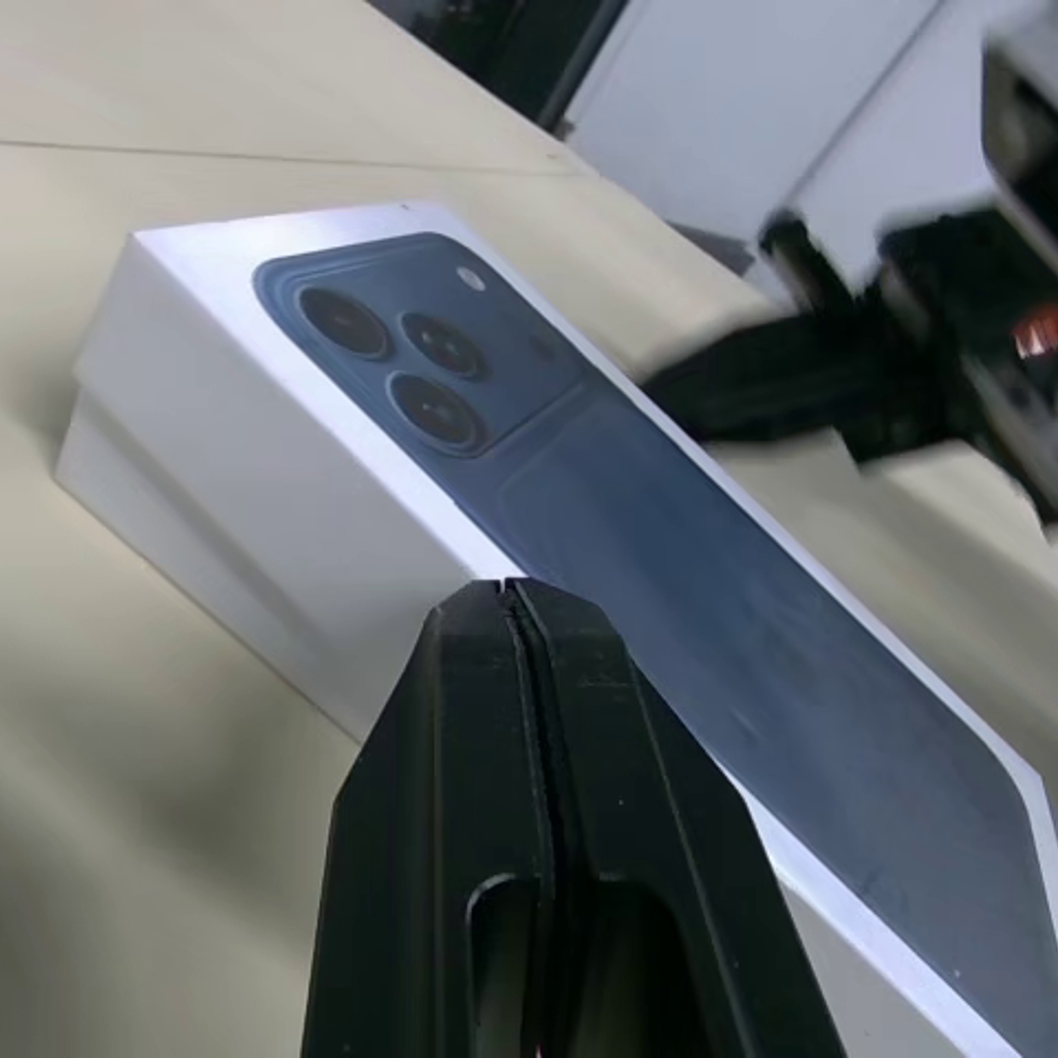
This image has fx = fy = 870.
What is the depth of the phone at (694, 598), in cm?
13.4
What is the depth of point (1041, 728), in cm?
26.2
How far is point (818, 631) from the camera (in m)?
0.16
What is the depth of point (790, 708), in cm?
13.4
